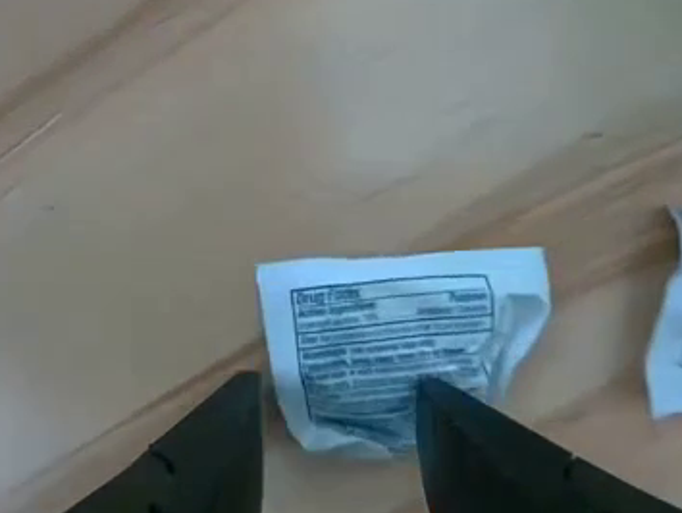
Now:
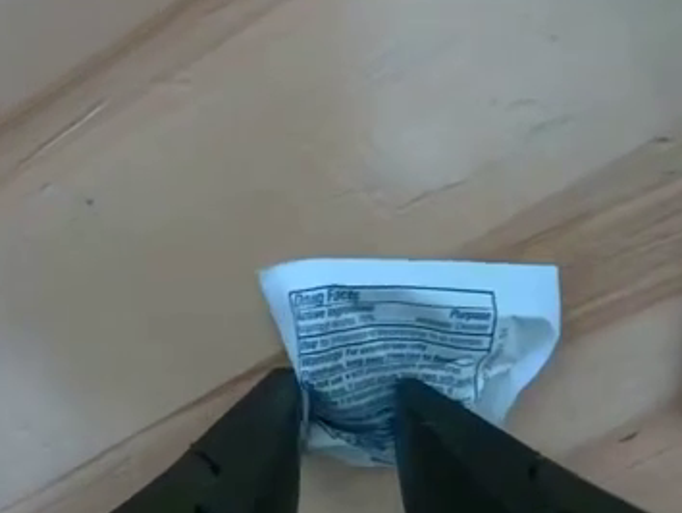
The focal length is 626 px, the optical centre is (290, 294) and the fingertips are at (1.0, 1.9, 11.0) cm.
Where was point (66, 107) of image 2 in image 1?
[25, 114]
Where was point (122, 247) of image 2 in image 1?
[89, 249]
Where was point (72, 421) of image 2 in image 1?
[45, 421]
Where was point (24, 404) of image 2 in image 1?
out of view
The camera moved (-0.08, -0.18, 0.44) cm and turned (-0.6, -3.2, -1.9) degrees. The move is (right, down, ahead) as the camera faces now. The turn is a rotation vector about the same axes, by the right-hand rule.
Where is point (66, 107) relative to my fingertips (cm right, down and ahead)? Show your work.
Same point in image 1: (25, 114)
Lens distortion: small
With the camera's turn undone = (25, 114) rotated by (0.6, 3.2, 1.9) degrees = (71, 103)
Parallax in x = 71 - 66 = 5 px, too small to triangulate
Estimated depth ≈ 9.9 cm
Right of the camera = (x - centre x) * depth / focal length = (66 - 290) * 9.9 / 626 = -3.5 cm
Down from the camera = (y - centre y) * depth / focal length = (107 - 294) * 9.9 / 626 = -3.0 cm
Offset = (right, down, depth) - fingertips = (-3.5, -3.0, 9.9) - (1.0, 1.9, 11.0) = (-4.5, -4.9, -1.1) cm
Between the fingers? no
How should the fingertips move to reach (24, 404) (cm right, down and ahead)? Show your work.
Same point in image 1: out of view, so can't triangulate
Estimated depth ≈ 11.1 cm
Right of the camera = (x - centre x) * depth / focal length = (24 - 290) * 11.1 / 626 = -4.7 cm
Down from the camera = (y - centre y) * depth / focal length = (404 - 294) * 11.1 / 626 = 2.0 cm
Offset = (right, down, depth) - fingertips = (-4.7, 2.0, 11.1) - (1.0, 1.9, 11.0) = (-5.7, 0.1, 0.1) cm
Between the fingers? no
